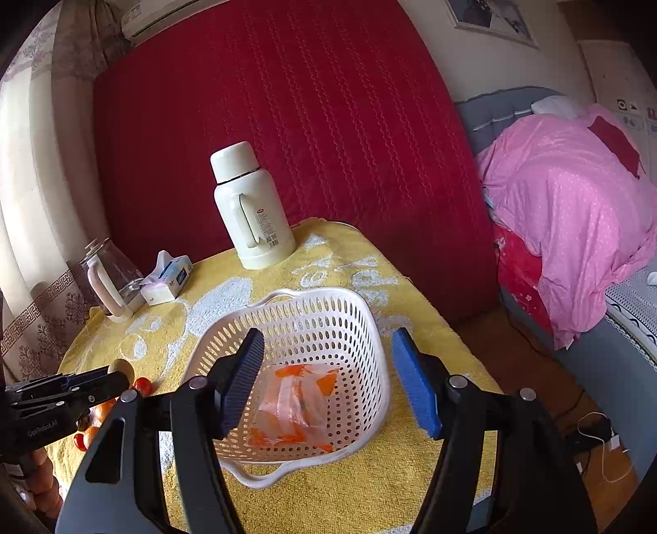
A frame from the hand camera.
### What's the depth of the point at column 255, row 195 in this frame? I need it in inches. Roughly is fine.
The point at column 255, row 195 sits about 17 inches away.

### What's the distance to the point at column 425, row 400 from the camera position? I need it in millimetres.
73 millimetres, roughly.

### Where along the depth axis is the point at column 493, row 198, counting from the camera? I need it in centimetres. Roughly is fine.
It's about 98 centimetres away.

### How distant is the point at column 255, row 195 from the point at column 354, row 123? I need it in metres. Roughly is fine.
Straight line: 0.68 metres.

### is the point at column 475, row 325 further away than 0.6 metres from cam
yes

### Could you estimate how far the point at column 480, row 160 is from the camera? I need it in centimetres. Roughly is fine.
It's 104 centimetres away.

